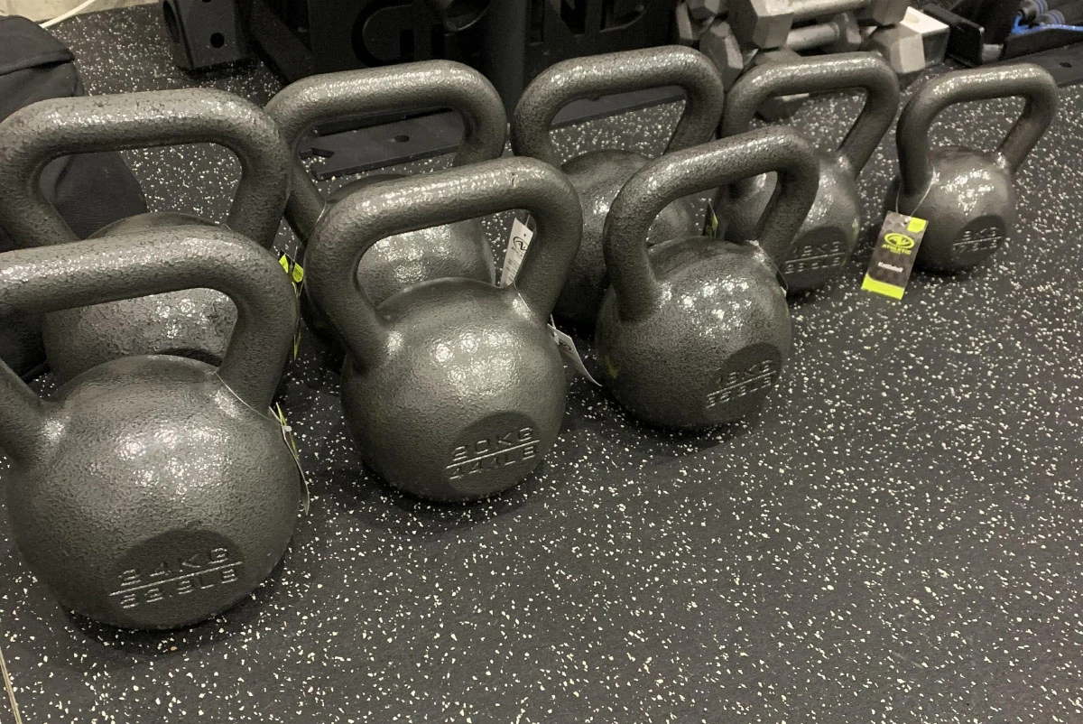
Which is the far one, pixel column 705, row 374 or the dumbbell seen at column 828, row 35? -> The dumbbell seen at column 828, row 35
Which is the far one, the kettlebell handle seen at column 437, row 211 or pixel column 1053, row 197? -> Pixel column 1053, row 197
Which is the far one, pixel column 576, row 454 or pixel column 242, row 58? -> Pixel column 242, row 58
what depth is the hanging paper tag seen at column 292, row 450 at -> Around 999 mm
